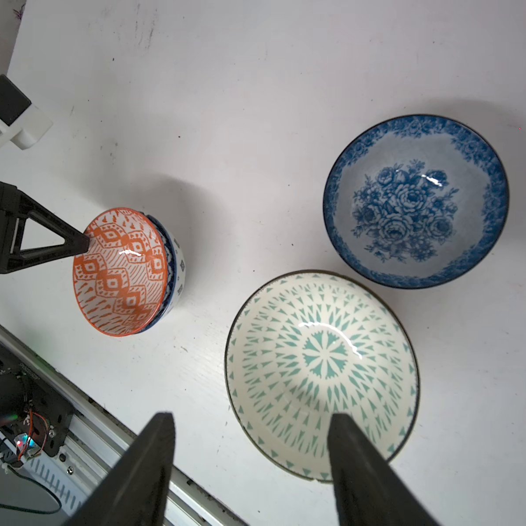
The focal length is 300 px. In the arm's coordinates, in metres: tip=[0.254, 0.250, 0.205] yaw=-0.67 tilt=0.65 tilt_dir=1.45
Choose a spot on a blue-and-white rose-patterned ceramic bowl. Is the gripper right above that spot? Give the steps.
Blue-and-white rose-patterned ceramic bowl: pixel (416, 187)
Where the gripper would land: (315, 348)
Error right in the picture ≈ 0.078 m
Error up in the picture ≈ 0.122 m
Picture right, in the arm's axes = (cos(yaw), sin(yaw)) = (cos(-0.67), sin(-0.67)) = (0.784, -0.621)
Picture up, in the arm's axes = (-sin(yaw), cos(yaw)) = (0.621, 0.784)
Move = error right × picture right + error up × picture up = 0.078 × (0.784, -0.621) + 0.122 × (0.621, 0.784) = (0.137, 0.047) m
Goal = tip + move = (0.254, 0.250) + (0.137, 0.047) = (0.391, 0.297) m
Distance to move = √(0.137² + 0.047²) = 0.145 m
Lined up (within 0.02 m)? 0.145 ≥ 0.02, so no
